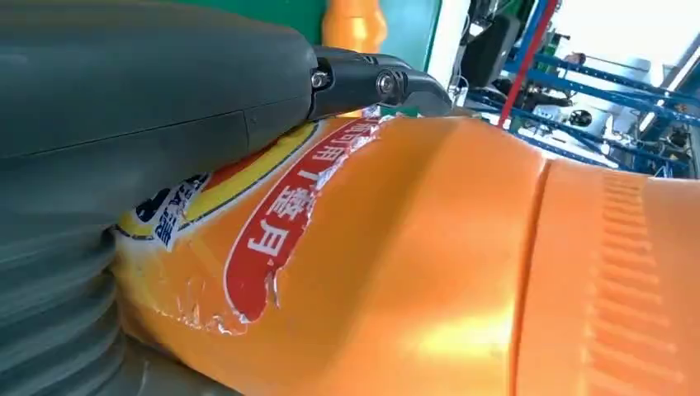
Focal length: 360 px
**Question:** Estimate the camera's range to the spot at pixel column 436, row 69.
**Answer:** 84.2 centimeters

